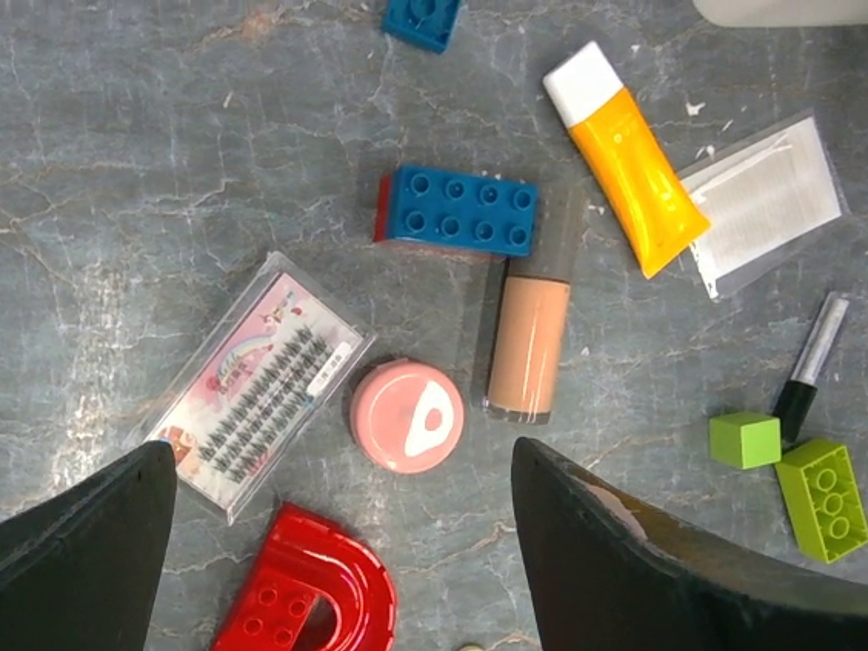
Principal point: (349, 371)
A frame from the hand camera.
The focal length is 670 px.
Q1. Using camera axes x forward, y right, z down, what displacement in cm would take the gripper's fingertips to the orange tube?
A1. (19.1, 16.4, -9.5)

